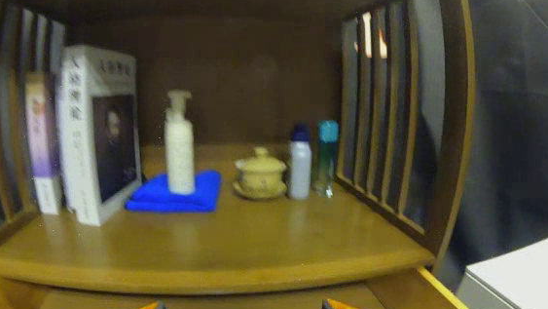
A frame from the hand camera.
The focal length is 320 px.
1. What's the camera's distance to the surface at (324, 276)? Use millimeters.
Approximately 293mm
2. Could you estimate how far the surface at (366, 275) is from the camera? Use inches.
Approximately 11.9in
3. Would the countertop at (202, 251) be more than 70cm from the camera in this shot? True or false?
False
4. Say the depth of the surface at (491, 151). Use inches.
Approximately 37.4in
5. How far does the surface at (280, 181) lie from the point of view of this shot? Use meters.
Approximately 0.530m
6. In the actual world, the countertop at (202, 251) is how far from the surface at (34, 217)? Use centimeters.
Approximately 27.3cm
